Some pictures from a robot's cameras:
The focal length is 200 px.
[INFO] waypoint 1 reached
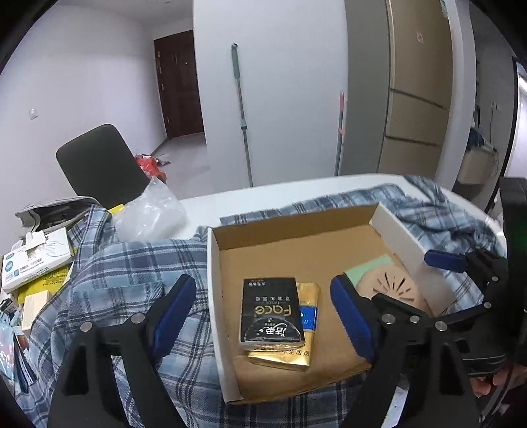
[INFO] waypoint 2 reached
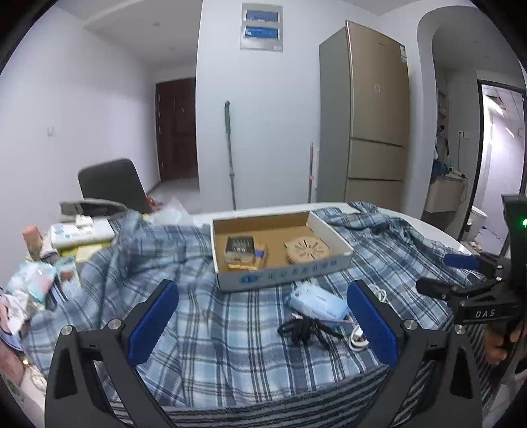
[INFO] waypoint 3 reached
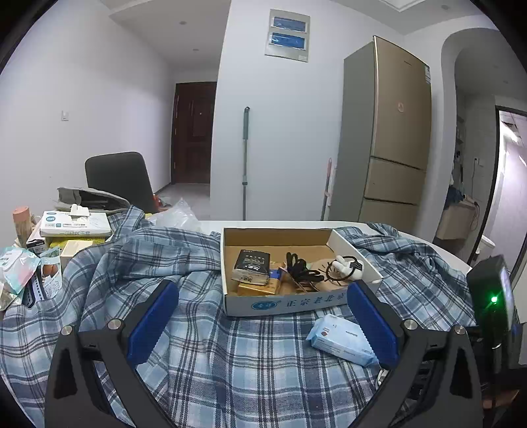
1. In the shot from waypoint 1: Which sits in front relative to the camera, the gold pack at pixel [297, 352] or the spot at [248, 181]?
The gold pack at pixel [297, 352] is closer.
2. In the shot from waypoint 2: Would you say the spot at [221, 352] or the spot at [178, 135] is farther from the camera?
Looks like the spot at [178, 135].
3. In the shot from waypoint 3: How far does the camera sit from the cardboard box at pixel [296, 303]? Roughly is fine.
Depth: 24 cm.
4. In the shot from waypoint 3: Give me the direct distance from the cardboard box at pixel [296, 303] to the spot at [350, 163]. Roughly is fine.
About 126 cm.
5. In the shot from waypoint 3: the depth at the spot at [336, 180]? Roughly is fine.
Its depth is about 148 cm.
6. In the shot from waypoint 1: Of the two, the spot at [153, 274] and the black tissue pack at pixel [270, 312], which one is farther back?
The spot at [153, 274] is further away.
